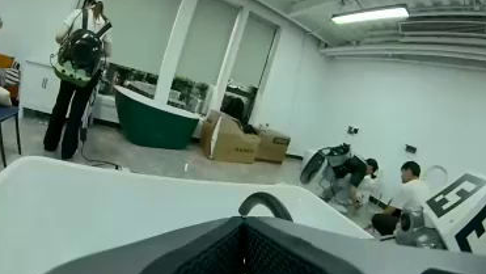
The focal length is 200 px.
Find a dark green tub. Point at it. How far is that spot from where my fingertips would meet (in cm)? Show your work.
Where the fingertips would meet: at (254, 214), depth ≈ 11.0 cm
Dark green tub: at (157, 114), depth ≈ 232.4 cm
Ahead = object depth - fingertip depth = 232.4 - 11.0 = 221.4 cm
Right of the fingertips ≈ -102.4 cm
Down from the fingertips ≈ -16.1 cm
Distance = √(ahead² + right² + down²) = √(221.4² + (-102.4)² + (-16.1)²) = 244.5 cm
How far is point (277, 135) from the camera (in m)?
3.349
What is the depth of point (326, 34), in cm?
364.8
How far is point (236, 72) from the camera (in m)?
3.474
